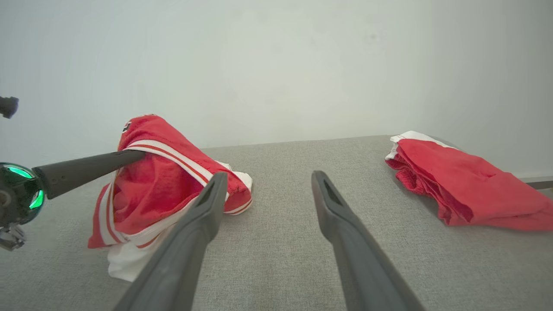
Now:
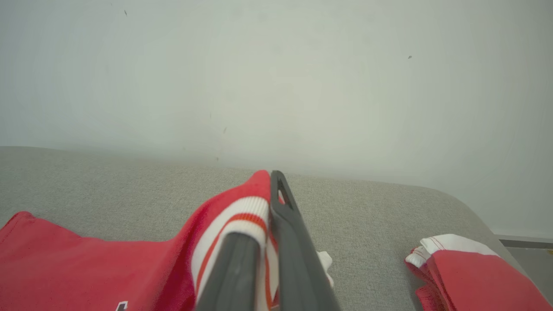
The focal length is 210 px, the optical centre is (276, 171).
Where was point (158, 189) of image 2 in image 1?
hidden
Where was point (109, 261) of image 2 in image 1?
hidden
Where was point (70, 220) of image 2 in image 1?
hidden
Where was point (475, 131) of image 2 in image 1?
[442, 88]
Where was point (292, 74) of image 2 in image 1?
[287, 66]
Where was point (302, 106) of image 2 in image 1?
[298, 90]
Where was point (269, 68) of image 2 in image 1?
[269, 65]
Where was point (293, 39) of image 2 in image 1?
[284, 40]
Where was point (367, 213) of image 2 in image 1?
[359, 148]
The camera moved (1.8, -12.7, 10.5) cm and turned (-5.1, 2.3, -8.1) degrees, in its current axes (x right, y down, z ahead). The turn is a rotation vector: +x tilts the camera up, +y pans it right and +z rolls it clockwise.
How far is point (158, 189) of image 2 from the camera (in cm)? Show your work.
Match in image 1: hidden, so can't triangulate
Depth by eye ≈ 34.4 cm
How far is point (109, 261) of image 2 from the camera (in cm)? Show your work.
Match in image 1: hidden, so can't triangulate
Depth by eye ≈ 21.5 cm
